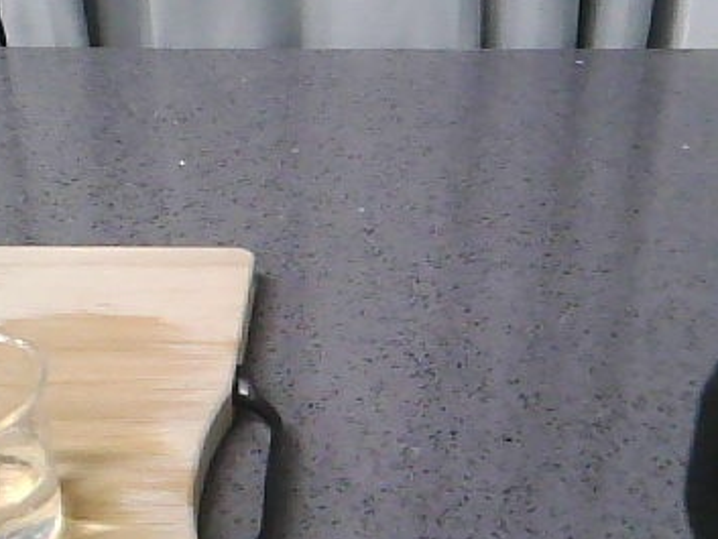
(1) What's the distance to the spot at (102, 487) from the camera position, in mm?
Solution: Its depth is about 340mm.
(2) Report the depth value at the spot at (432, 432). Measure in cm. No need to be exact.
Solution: 39cm, roughly.
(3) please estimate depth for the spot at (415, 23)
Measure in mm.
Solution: That's 728mm.
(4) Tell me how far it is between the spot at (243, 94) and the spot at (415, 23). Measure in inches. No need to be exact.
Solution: I get 6in.
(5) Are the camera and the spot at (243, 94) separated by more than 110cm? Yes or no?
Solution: no
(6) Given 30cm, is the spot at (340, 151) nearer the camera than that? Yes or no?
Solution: no
